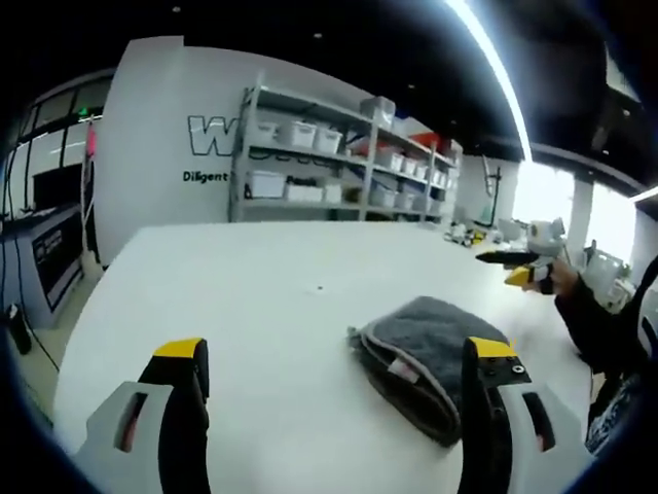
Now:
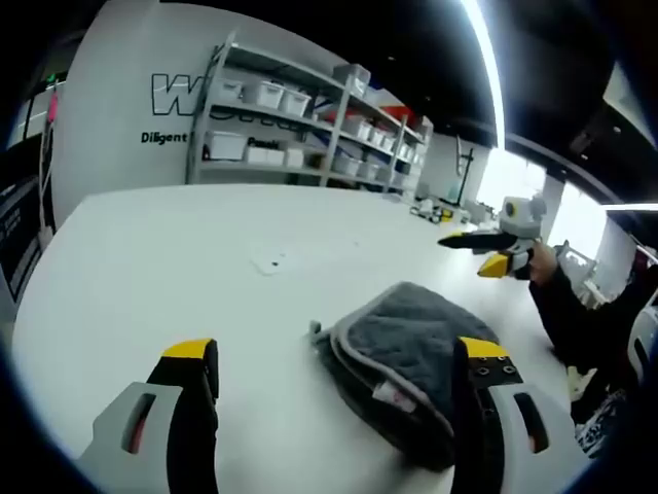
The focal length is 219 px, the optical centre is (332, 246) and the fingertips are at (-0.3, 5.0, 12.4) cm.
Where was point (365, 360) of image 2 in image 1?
[384, 344]
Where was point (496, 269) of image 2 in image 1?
[518, 278]
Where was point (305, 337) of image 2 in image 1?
[343, 339]
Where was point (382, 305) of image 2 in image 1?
[403, 311]
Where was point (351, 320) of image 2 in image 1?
[377, 321]
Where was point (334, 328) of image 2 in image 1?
[364, 328]
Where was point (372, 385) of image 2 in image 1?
[389, 363]
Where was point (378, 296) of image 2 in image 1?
[401, 306]
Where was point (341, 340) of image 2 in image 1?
[368, 332]
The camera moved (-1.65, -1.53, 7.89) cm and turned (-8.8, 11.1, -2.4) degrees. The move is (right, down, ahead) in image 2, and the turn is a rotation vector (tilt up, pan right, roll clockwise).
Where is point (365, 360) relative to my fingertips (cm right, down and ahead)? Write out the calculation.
Match in image 1: (384, 344)
Lens distortion: significant, but it mostly cancels in the depth
With the camera's turn undone = (384, 344) rotated by (8.8, -11.1, 2.4) degrees = (336, 305)
Shift in y = 305 − 360 = -55 px
Pixels from centre = 305 − 246 = 59 px
Depth = (focal length × move down − pixels from centre × move ahead) / shift = (219 × (-1.53) − 59 × 7.89) / (-55) = (-335.07 − 465.51) / (-55) = -800.58 / (-55) = 14.6 cm
Right of the camera ≈ 2.4 cm
Down from the camera ≈ 8.6 cm
Offset = (right, down, depth) − fingertips = (2.4, 8.6, 14.6) − (-0.3, 5.0, 12.4) = (2.7, 3.6, 2.2) cm
Between the fingers? no
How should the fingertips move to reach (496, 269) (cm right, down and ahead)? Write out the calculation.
Match in image 1: (518, 278)
Lens distortion: too large to triangulate
Depth ≈ 24.1 cm
Right of the camera ≈ 22.8 cm
Down from the camera ≈ 3.2 cm
Offset = (right, down, depth) − fingertips = (22.8, 3.2, 24.1) − (-0.3, 5.0, 12.4) = (23.1, -1.8, 11.7) cm
Between the fingers? no
